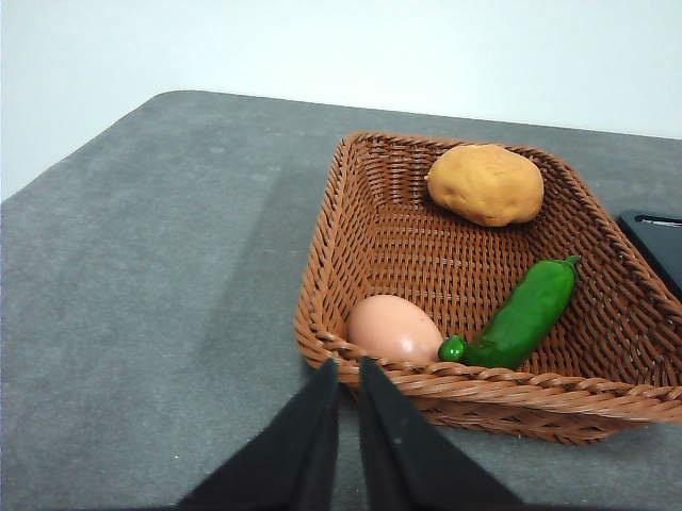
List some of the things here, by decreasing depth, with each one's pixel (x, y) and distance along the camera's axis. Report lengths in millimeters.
- yellow bread roll: [494, 185], 372 mm
- green plastic vegetable: [532, 310], 277 mm
- brown wicker basket: [612, 362], 265 mm

